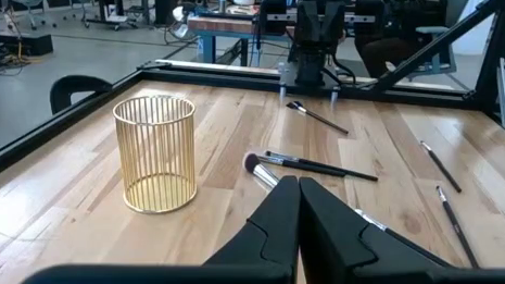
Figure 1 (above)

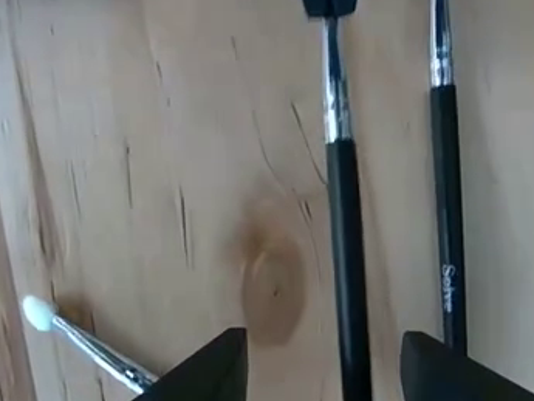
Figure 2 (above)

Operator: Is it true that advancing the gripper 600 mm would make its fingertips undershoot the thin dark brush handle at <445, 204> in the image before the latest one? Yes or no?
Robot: no
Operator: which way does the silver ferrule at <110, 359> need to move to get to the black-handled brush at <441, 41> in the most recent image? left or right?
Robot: right
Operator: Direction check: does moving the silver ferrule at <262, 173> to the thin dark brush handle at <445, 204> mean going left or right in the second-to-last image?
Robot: right
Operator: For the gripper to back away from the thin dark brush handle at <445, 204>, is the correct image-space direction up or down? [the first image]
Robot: up
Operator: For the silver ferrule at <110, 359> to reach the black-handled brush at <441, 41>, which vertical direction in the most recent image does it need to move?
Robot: up
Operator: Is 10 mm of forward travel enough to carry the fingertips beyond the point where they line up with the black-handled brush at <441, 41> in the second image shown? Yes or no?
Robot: no
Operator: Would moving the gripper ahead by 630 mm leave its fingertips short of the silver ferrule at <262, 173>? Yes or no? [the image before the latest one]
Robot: no
